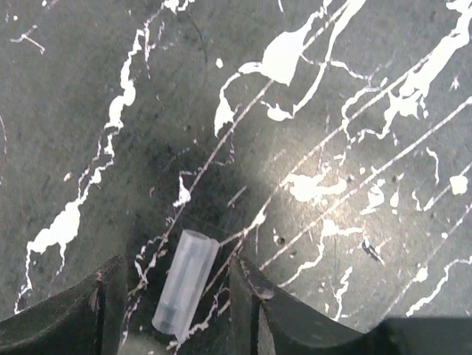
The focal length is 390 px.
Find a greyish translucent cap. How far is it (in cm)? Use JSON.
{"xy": [185, 281], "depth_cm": 14.7}
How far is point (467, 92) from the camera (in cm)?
13.7
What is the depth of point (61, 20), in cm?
14.7
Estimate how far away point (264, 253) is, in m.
0.152
